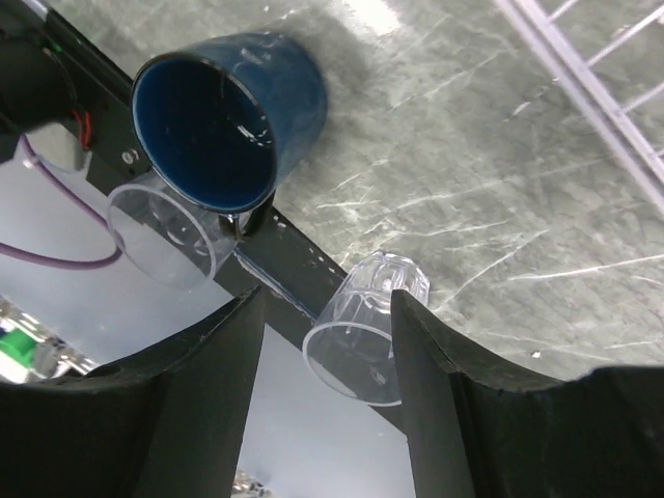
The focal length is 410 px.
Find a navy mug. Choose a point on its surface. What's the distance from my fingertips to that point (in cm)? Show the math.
Where the fingertips would meet: pixel (325, 297), depth: about 14.9 cm
Navy mug: pixel (229, 109), depth: about 28.4 cm
Forward = object depth - fingertip depth = 28.4 - 14.9 = 13.5 cm
Right of the fingertips: about -7.1 cm
Down from the fingertips: about -11.4 cm
Straight-line distance = sqrt(forward^2 + right^2 + down^2) = sqrt(13.5^2 + (-7.1)^2 + (-11.4)^2) = 19.0 cm
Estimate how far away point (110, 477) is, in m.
0.06
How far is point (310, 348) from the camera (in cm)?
28.6
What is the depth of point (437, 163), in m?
0.27
